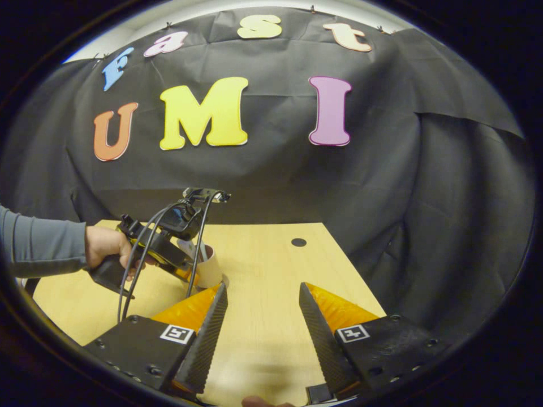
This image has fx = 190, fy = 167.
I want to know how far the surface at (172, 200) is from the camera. Close to 26.7 in.
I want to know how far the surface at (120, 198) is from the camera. Close to 25.7 in.
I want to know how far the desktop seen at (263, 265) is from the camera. Close to 19.2 in.
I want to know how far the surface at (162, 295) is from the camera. Close to 13.0 in.
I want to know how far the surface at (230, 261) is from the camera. Close to 19.6 in.
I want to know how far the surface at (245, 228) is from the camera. Close to 27.9 in.
